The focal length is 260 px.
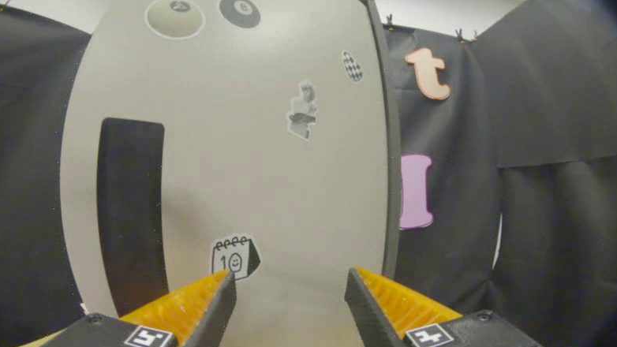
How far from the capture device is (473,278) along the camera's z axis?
0.728 meters

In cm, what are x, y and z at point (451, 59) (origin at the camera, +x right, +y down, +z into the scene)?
(55.7, -49.6, 78.5)

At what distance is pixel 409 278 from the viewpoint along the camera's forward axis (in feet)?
2.490

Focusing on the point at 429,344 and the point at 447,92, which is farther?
the point at 447,92

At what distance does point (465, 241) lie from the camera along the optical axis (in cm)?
75.0

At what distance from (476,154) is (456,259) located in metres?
0.421

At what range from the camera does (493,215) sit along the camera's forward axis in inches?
29.32

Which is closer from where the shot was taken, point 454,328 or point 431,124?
point 454,328

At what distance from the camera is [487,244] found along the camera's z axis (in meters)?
0.736

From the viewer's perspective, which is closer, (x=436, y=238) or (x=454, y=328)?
(x=454, y=328)

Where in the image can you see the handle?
[132, 216]

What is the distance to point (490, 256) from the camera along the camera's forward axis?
73.0 cm

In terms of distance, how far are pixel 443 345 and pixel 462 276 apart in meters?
0.924

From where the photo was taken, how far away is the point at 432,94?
30.55 inches

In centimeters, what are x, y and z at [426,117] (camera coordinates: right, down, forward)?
(39.6, -21.5, 78.4)

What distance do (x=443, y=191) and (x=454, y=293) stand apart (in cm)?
43.7

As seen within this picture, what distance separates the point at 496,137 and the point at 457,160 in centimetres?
22.4

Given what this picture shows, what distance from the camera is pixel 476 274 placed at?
72.9cm

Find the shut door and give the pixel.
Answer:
(244,169)
